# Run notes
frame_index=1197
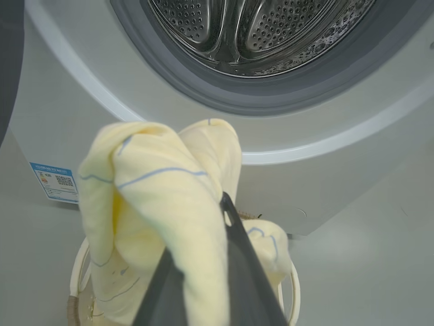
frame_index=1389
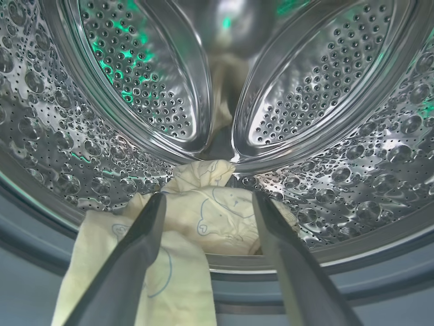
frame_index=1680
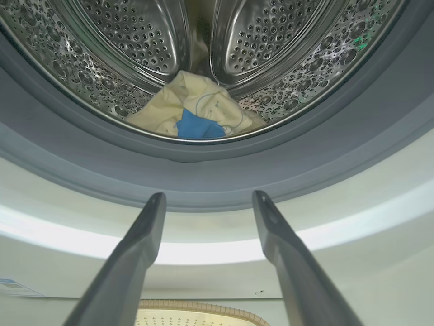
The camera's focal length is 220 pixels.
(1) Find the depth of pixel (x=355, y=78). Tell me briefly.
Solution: Roughly 18.7cm from the viewpoint.
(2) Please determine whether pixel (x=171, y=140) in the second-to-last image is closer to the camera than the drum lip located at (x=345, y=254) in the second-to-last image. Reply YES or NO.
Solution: NO
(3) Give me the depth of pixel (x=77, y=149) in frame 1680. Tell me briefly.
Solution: 17.1cm from the camera.
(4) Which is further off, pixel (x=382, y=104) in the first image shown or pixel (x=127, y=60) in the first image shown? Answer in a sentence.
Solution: I think pixel (x=382, y=104) in the first image shown.
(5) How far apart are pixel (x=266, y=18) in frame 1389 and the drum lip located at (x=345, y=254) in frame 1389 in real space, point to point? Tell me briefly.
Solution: Looks like 28.6cm.
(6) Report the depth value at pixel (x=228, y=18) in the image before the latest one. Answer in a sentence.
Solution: I'd estimate 28.7cm.
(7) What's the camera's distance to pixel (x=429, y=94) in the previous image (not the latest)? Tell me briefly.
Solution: 26.5cm from the camera.
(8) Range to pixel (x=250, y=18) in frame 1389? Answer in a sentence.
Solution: I'd say 28.7cm.
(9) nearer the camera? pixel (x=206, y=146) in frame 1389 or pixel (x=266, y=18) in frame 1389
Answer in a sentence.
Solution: Pixel (x=266, y=18) in frame 1389 is closest.
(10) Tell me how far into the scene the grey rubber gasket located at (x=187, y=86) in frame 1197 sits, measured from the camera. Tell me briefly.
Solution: Estimated at 27.0cm.
